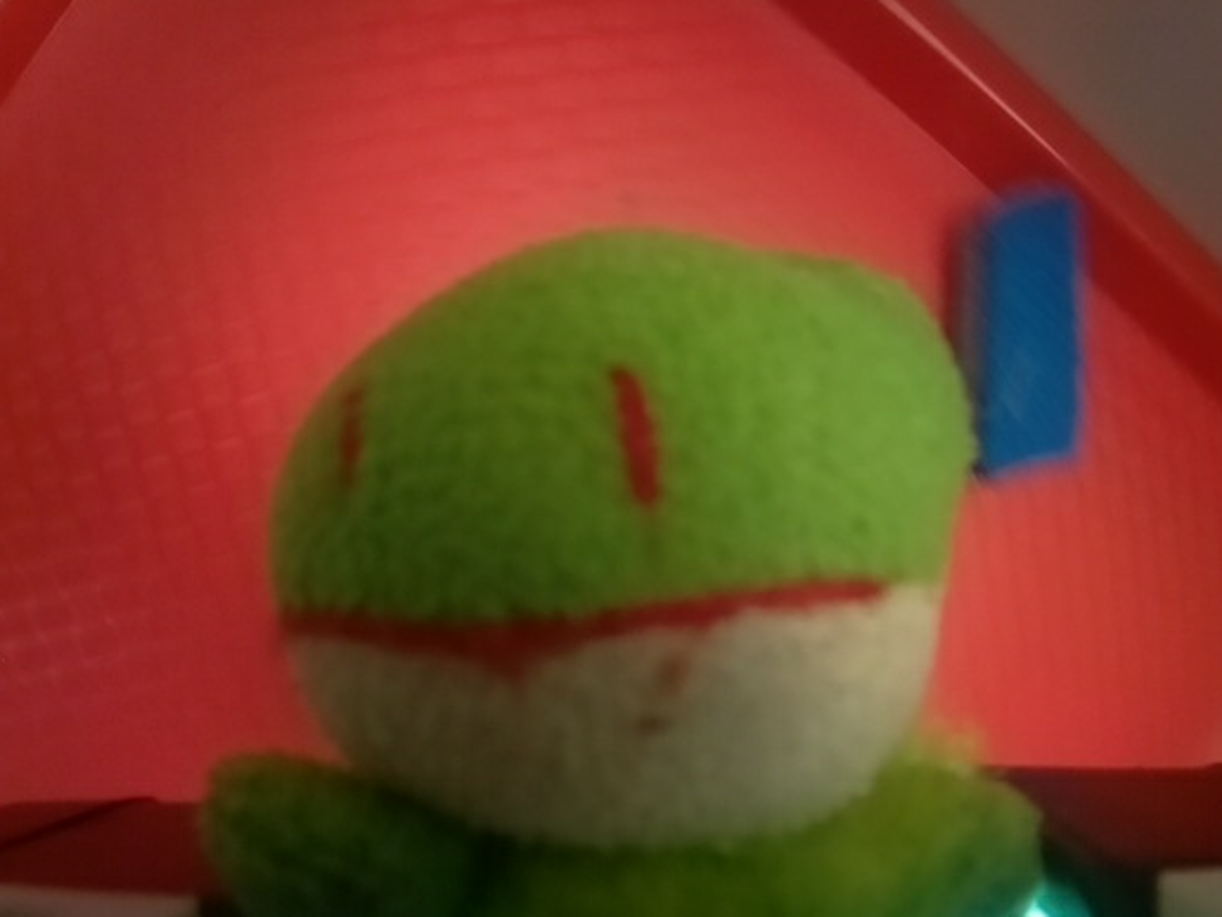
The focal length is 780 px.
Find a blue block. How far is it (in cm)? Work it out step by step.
Position in the image: (1026, 330)
Opposite edges: (1017, 190), (1017, 472)
Size in the image = 472 - 190 = 282 px
Actual size ~ 7.7 cm
Depth = focal length * actual size / size in the image = 780 * 7.7 / 282 = 21.3 cm
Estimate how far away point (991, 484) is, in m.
0.221
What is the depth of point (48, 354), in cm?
17.2
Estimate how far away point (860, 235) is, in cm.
20.7
